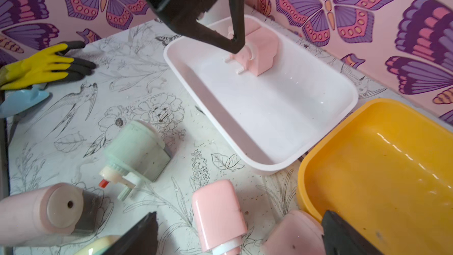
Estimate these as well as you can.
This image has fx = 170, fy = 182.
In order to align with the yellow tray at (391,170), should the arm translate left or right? Right
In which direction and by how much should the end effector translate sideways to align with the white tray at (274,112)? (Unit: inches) 2.7in to the right
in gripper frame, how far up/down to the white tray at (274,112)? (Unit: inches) 2.1in down
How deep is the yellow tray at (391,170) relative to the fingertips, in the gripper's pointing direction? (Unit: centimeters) 17.1cm
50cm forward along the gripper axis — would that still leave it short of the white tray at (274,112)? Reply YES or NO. NO
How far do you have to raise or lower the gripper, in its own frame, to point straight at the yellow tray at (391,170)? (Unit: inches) 4.3in down
